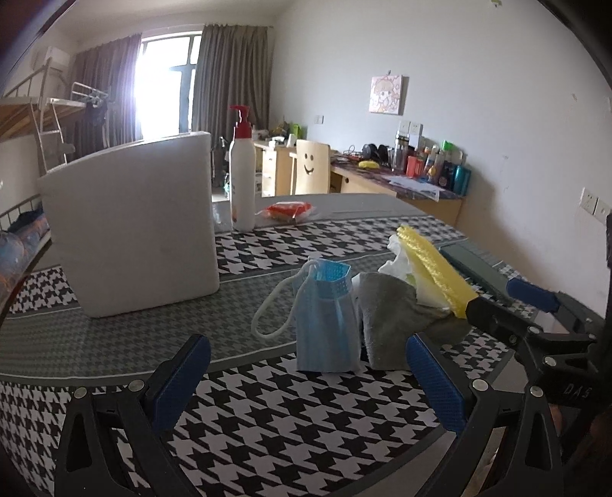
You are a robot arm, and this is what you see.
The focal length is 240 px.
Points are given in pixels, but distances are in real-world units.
[INFO] the spot at (212, 125) to the spot at (203, 228) dist: 3604 mm
[INFO] the spot at (212, 125) camera depth: 2834 mm
[INFO] distance from camera to the spot at (207, 400): 139 mm
[INFO] the spot at (335, 345) depth value: 154 mm
[INFO] Distance (the spot at (335, 345), the spot at (207, 400)): 102 mm
